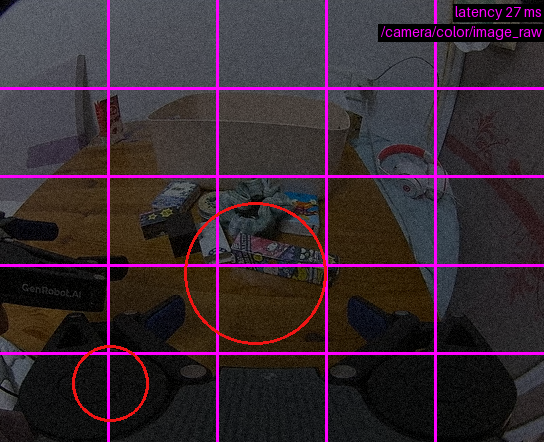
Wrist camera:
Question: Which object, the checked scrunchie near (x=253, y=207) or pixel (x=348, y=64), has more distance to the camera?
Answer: That would be pixel (x=348, y=64).

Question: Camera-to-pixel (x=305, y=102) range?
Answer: Its depth is about 440 millimeters.

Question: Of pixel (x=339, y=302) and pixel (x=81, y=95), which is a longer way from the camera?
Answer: Pixel (x=81, y=95) sits farther back.

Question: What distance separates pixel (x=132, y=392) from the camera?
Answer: Depth: 44 millimeters.

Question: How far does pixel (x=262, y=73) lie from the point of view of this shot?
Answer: Looks like 628 millimeters.

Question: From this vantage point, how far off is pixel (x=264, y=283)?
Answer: Looks like 265 millimeters.

